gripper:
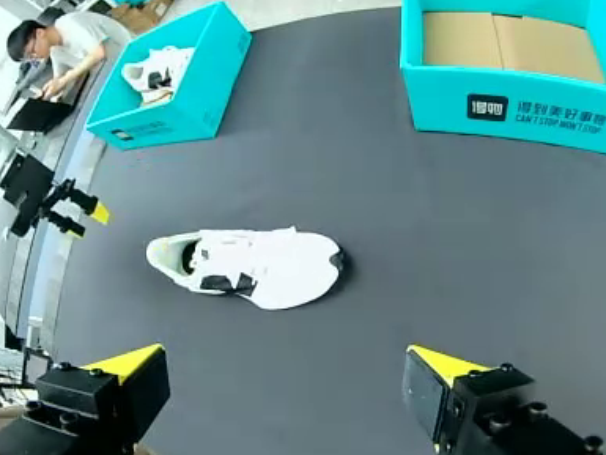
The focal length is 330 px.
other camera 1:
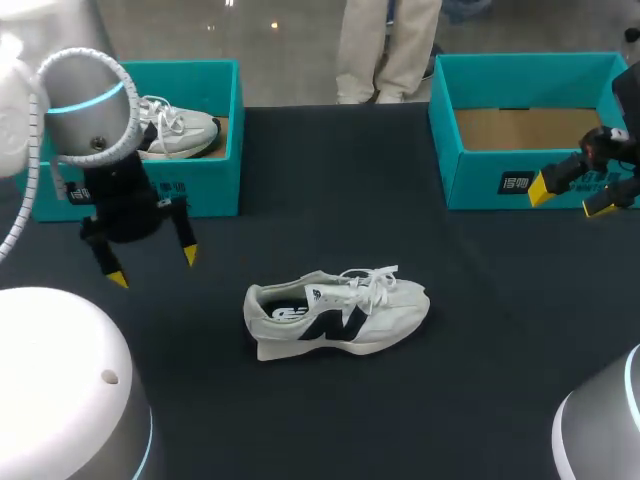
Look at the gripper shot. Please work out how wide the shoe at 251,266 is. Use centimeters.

10.1

